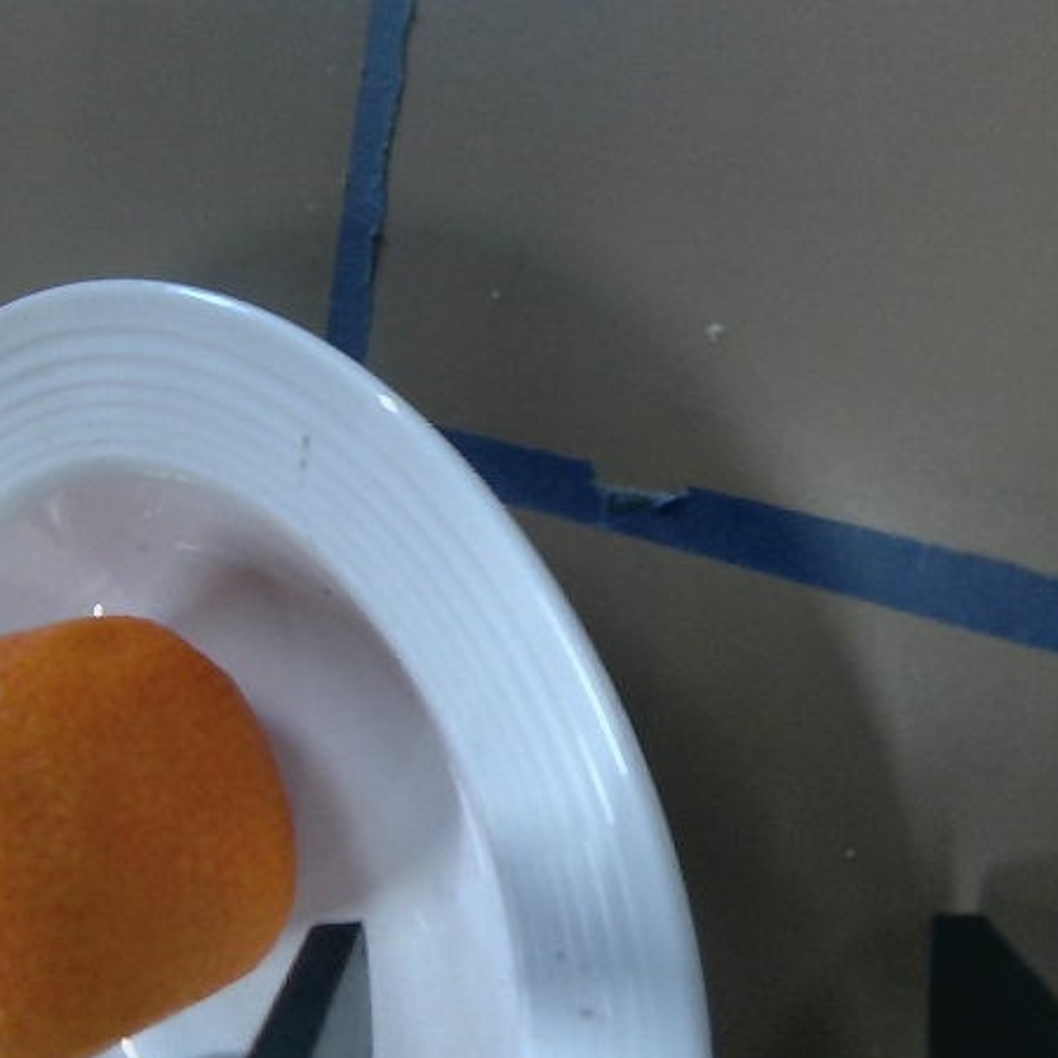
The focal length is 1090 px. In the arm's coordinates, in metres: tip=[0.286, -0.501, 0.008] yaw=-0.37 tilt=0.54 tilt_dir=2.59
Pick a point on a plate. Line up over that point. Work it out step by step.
Plate: at (137, 447)
Spot straight below the gripper: (642, 957)
Offset right in the picture ~ -0.081 m
Offset up in the picture ~ 0.078 m
Picture right, in the arm's axes = (cos(yaw), sin(yaw)) = (cos(-0.37), sin(-0.37)) = (0.932, -0.362)
Picture up, in the arm's axes = (-sin(yaw), cos(yaw)) = (0.362, 0.932)
Move = offset right * picture right + offset up * picture up = -0.081 * (0.932, -0.362) + 0.078 * (0.362, 0.932) = (-0.047, 0.102) m
Target = tip + move = (0.286, -0.501) + (-0.047, 0.102) = (0.239, -0.399) m
Length of the move = sqrt((-0.047)**2 + 0.102**2) = 0.112 m
Already lined up (within 0.02 m)? 0.112 >= 0.02, so no
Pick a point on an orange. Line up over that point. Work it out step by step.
Orange: at (52, 821)
Spot straight below the gripper: (642, 957)
Offset right in the picture ~ -0.071 m
Offset up in the picture ~ 0.023 m
Picture right, in the arm's axes = (cos(yaw), sin(yaw)) = (cos(-0.37), sin(-0.37)) = (0.932, -0.362)
Picture up, in the arm's axes = (-sin(yaw), cos(yaw)) = (0.362, 0.932)
Move = offset right * picture right + offset up * picture up = -0.071 * (0.932, -0.362) + 0.023 * (0.362, 0.932) = (-0.058, 0.047) m
Target = tip + move = (0.286, -0.501) + (-0.058, 0.047) = (0.228, -0.454) m
Length of the move = sqrt((-0.058)**2 + 0.047**2) = 0.075 m
Already lined up (within 0.02 m)? 0.075 >= 0.02, so no
